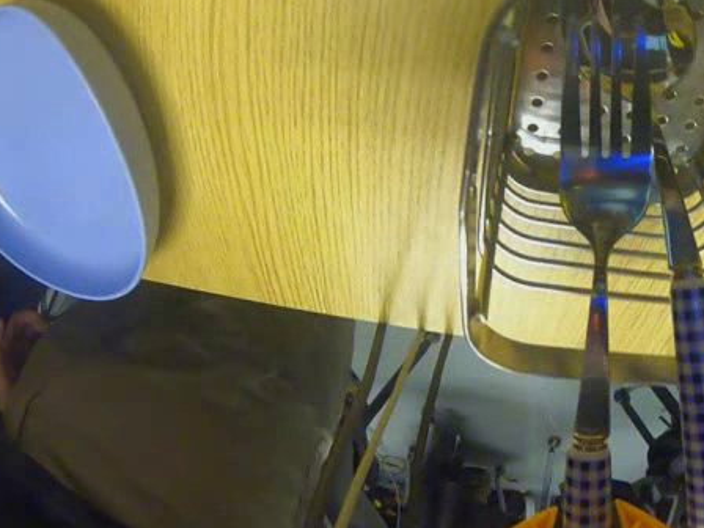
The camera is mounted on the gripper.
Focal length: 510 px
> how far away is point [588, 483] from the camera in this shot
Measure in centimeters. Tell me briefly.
The camera sees point [588, 483] at a depth of 10.1 cm.
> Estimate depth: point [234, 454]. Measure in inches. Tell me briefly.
Point [234, 454] sits 15.4 in from the camera.
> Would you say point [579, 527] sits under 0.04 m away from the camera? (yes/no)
No
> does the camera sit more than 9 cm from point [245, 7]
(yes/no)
Yes
